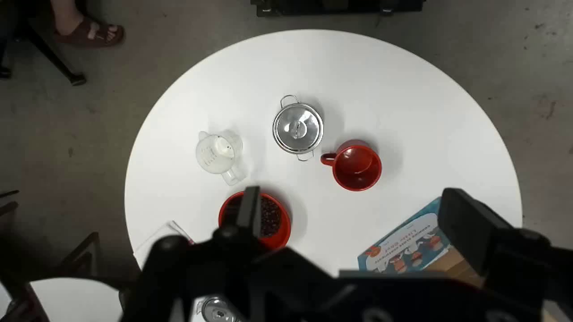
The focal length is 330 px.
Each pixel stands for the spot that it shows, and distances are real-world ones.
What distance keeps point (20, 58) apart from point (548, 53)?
7.838 ft

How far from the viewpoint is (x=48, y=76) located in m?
1.690

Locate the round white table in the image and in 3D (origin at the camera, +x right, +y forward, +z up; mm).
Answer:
(425,107), at (272, 646, 108)

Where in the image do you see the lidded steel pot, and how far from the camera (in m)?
[298,128], 0.635 m

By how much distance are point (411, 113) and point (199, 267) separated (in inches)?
24.68

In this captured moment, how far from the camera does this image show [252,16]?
1394 mm

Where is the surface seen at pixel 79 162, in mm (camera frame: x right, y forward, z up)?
(-1143, 1807, -3)

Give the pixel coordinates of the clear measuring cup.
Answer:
[217, 154]

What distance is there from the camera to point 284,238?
743 millimetres

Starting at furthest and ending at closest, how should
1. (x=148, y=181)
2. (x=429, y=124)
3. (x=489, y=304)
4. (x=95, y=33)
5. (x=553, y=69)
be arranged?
(x=95, y=33) > (x=553, y=69) > (x=148, y=181) > (x=429, y=124) > (x=489, y=304)

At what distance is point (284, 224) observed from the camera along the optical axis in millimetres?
744

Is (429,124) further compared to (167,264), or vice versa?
(429,124)

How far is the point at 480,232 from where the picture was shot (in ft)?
0.426

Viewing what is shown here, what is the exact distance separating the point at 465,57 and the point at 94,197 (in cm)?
196.8

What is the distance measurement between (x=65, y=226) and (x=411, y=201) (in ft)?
6.720

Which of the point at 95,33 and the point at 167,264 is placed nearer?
the point at 167,264

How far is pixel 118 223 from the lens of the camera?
187.8cm

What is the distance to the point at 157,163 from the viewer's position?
0.786 m

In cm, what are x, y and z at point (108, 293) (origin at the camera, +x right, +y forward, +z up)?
(-73.0, 133.9, -53.5)

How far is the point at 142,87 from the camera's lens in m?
1.601
